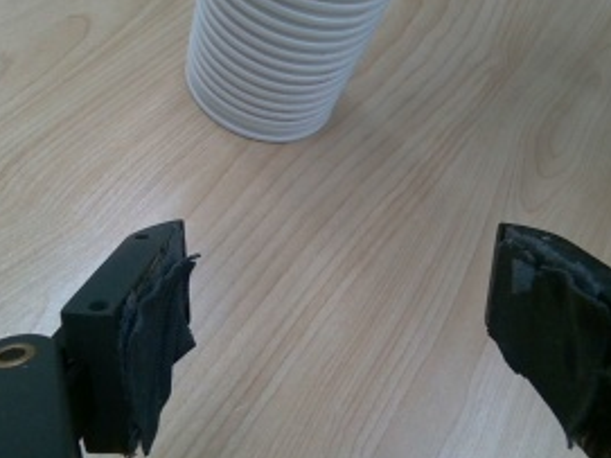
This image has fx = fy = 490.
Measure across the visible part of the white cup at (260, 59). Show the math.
Actual size ≈ 7.2 cm
Edge pixels: (188, 59), (357, 59)
Apparent size = 357 - 188 = 169 px
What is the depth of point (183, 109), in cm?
21.8
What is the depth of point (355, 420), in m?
0.175
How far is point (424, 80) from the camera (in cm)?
27.5
